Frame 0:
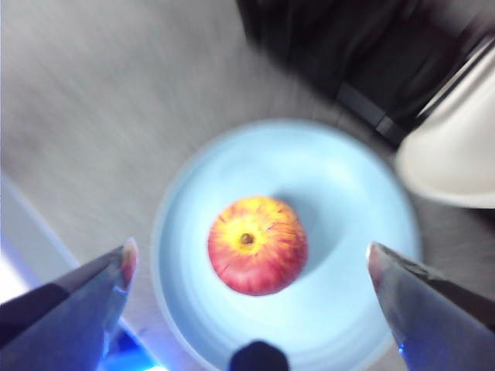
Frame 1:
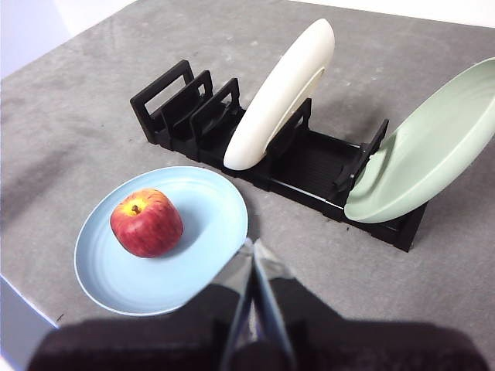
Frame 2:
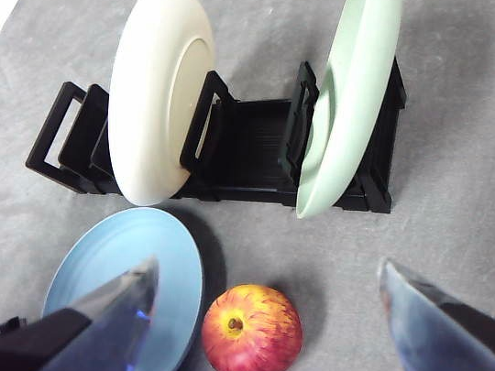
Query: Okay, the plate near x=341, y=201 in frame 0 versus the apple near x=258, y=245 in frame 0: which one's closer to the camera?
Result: apple
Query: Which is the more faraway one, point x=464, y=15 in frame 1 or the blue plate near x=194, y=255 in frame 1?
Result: point x=464, y=15 in frame 1
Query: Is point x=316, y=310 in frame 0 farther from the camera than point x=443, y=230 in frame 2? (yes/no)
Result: No.
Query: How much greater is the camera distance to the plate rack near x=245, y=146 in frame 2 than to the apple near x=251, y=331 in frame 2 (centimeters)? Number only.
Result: 15.6
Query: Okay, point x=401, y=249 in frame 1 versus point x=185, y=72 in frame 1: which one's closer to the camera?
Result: point x=401, y=249 in frame 1
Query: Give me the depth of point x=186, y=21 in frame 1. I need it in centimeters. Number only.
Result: 80.7
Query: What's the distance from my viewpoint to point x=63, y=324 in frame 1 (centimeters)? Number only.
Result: 36.6
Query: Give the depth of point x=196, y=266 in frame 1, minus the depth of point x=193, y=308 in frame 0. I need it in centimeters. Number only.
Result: 10.7
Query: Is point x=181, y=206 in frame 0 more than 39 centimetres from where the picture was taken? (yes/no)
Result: No.
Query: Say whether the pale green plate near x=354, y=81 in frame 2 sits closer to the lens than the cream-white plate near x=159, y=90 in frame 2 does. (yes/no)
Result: Yes.
